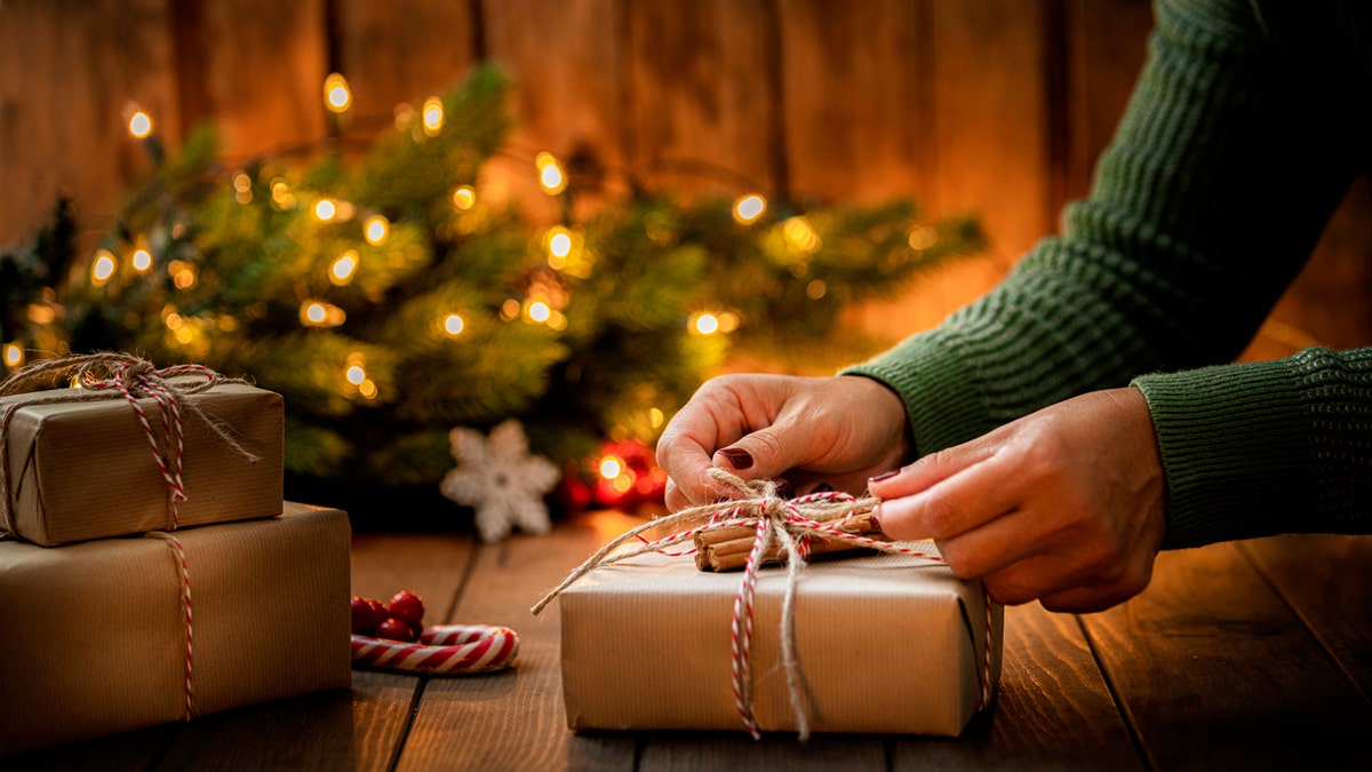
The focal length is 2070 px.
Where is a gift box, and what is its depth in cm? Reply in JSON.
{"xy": [838, 641], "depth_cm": 96.0}
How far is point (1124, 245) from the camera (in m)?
1.30
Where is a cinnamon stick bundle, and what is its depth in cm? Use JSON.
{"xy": [743, 536], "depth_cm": 101.3}
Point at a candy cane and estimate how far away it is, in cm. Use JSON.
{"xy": [440, 650], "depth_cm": 109.3}
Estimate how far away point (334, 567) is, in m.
1.06
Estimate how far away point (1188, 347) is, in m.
1.29
